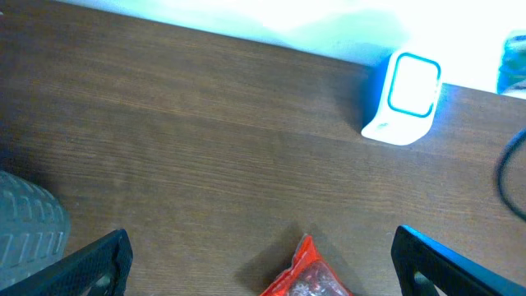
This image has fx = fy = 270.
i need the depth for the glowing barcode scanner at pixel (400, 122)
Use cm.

38.5 centimetres

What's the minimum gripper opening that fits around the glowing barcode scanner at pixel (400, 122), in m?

0.085 metres

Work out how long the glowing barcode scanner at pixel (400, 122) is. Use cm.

13.5 centimetres

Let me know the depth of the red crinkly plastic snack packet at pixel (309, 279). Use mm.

329 millimetres

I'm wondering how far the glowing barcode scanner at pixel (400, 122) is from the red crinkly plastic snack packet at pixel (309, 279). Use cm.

25.1 centimetres

